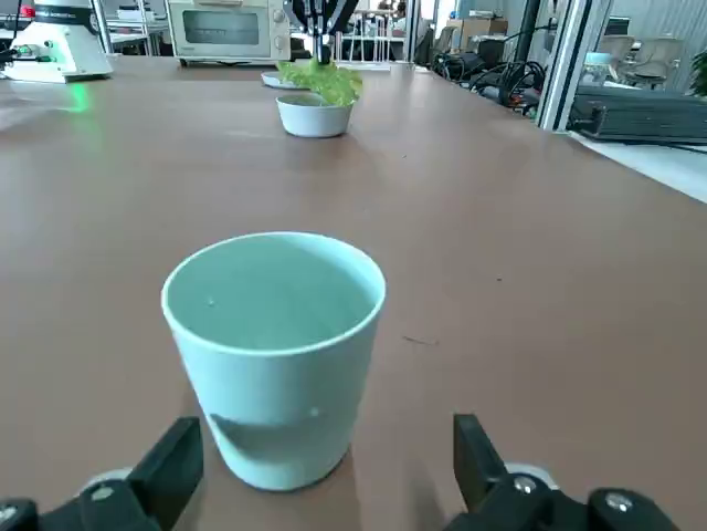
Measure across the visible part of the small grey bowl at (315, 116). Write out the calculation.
Actual size ≈ 10.8 cm
Edges: (278, 107), (348, 124)
Size in pixels = √((348 − 278)² + (124 − 107)²) = 72 px
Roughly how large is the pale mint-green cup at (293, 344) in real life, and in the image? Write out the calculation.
Actual size ≈ 10.0 cm
Edges: (249, 234), (339, 460)
Size in pixels = √((339 − 249)² + (460 − 234)²) = 243 px
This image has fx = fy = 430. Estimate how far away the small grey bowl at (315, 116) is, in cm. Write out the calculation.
Depth = focal length × actual size ÷ size in pixels = 430 × 10.8 ÷ 72 = 64.5 cm
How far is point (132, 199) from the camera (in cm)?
41.6
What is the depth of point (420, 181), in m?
0.494
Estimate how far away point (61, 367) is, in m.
0.221
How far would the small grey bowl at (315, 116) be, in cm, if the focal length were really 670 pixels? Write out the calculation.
Depth = focal length × actual size ÷ size in pixels = 670 × 10.8 ÷ 72 = 100.5 cm
